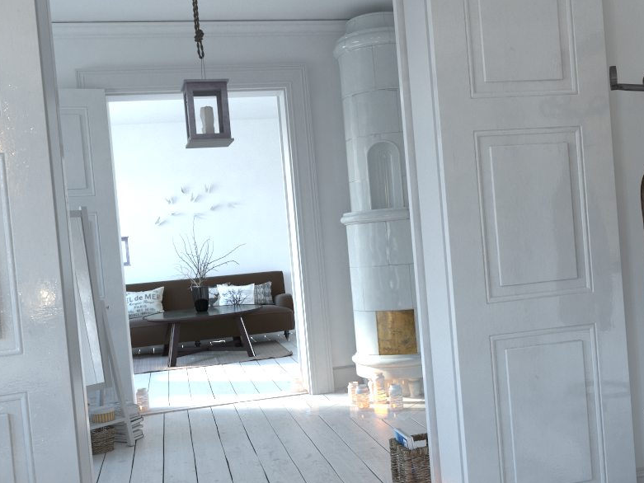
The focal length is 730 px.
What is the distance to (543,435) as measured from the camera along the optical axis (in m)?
2.58

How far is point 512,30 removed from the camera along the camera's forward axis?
2.58 metres

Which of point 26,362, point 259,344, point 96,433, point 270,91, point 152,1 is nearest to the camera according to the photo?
point 26,362

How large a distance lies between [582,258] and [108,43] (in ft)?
12.9

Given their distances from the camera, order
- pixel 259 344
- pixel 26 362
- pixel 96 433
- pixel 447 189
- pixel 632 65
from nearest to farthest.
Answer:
pixel 26 362
pixel 447 189
pixel 632 65
pixel 96 433
pixel 259 344

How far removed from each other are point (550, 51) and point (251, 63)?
3.28m

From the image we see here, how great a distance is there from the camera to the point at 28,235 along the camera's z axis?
2.24 meters

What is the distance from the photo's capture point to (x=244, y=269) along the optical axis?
946 cm

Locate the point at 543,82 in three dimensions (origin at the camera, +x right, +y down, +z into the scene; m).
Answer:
(0.79, -0.57, 2.61)

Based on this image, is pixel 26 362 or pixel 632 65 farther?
pixel 632 65

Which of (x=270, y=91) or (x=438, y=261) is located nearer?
(x=438, y=261)

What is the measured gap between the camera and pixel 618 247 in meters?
2.65

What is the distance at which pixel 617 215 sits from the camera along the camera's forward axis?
104 inches

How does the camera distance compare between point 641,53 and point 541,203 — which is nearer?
point 541,203

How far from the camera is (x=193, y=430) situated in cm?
473

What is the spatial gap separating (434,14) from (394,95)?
8.67 ft

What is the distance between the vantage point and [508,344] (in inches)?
101

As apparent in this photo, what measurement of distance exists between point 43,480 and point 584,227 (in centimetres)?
200

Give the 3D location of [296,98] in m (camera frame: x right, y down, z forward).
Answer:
(-0.19, -1.07, 5.54)

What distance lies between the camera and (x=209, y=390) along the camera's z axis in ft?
19.9

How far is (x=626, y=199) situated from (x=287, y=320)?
614cm

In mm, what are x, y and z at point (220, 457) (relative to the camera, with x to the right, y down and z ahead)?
(-563, 1202, 4046)

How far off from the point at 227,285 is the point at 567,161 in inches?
264
